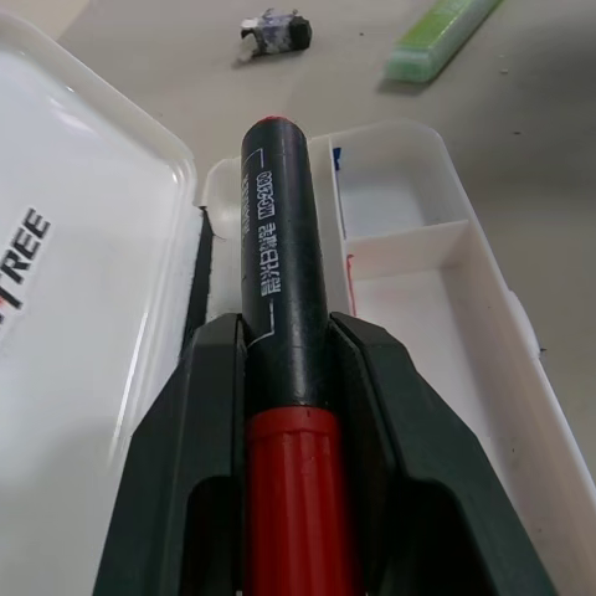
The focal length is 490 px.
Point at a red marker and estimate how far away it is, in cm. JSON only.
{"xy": [284, 335], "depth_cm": 8.8}
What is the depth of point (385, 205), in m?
0.17
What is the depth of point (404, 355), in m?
0.07
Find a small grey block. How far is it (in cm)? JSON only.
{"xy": [277, 30], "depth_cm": 26.1}
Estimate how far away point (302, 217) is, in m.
0.11
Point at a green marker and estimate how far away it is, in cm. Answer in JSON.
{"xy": [438, 35], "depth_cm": 22.0}
